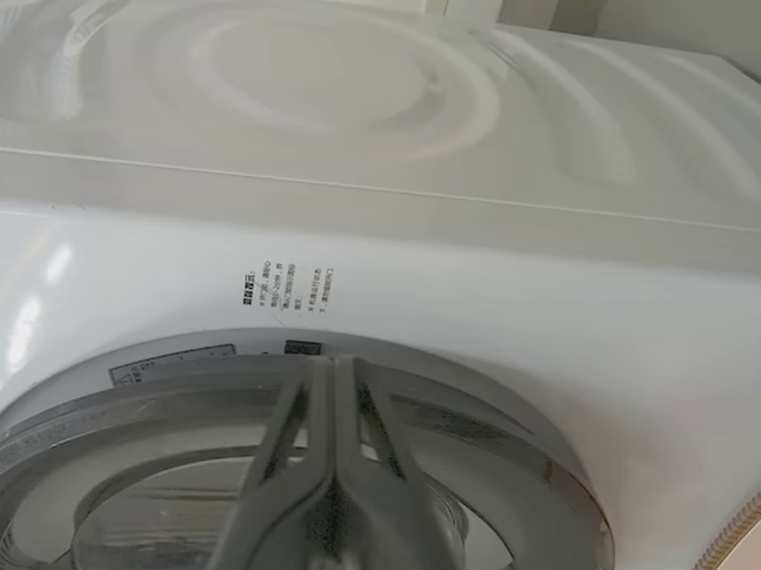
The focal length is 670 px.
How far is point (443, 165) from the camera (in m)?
0.45
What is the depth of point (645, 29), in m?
0.94
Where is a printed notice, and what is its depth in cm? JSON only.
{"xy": [286, 287], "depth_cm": 37.6}
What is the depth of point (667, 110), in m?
0.60
